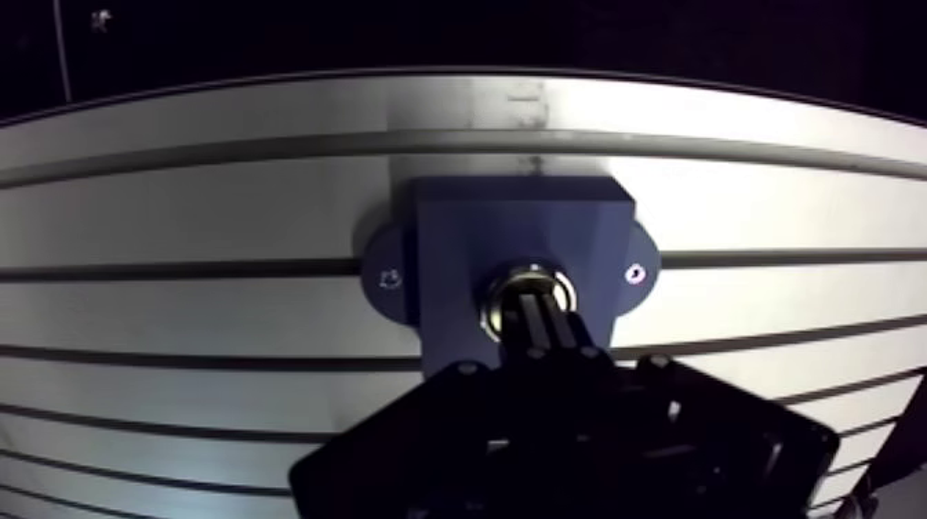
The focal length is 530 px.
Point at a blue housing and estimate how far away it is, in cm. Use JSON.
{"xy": [513, 221], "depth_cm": 17.4}
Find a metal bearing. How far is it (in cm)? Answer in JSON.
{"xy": [529, 273], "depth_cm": 17.6}
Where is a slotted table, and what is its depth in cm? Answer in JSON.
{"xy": [207, 207], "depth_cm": 19.3}
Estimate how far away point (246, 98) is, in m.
0.173
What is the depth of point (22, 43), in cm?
15.4
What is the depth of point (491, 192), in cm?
17.7
